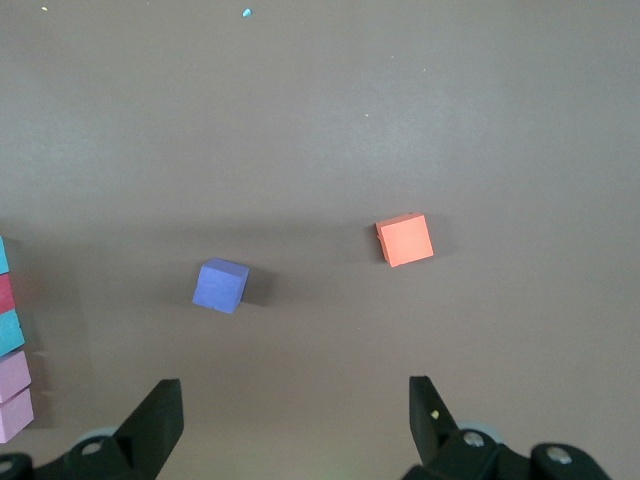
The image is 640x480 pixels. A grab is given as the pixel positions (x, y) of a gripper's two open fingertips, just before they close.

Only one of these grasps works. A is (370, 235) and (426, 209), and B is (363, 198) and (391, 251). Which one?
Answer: A

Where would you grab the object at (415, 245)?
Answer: [[375, 246], [430, 230]]

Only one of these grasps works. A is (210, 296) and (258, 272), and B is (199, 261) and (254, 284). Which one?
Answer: B

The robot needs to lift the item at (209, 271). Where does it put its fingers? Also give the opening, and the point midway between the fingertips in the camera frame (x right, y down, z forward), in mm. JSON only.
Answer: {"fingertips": [[193, 281], [250, 295]], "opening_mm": 89, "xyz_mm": [-151, 71, 585]}

